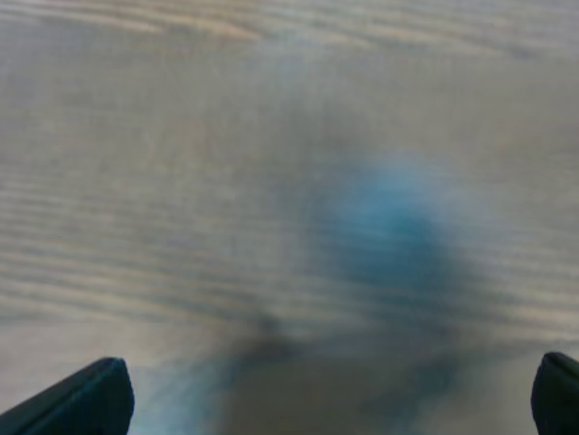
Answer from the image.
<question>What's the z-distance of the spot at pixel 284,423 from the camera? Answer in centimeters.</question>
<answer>18 cm</answer>
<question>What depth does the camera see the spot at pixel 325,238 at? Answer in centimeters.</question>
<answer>21 cm</answer>
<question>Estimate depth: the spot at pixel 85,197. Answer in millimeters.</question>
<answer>224 mm</answer>
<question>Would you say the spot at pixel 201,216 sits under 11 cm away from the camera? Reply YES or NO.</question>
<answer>NO</answer>
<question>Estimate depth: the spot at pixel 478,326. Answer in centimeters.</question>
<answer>19 cm</answer>
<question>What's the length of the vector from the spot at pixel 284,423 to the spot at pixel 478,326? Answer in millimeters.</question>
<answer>95 mm</answer>
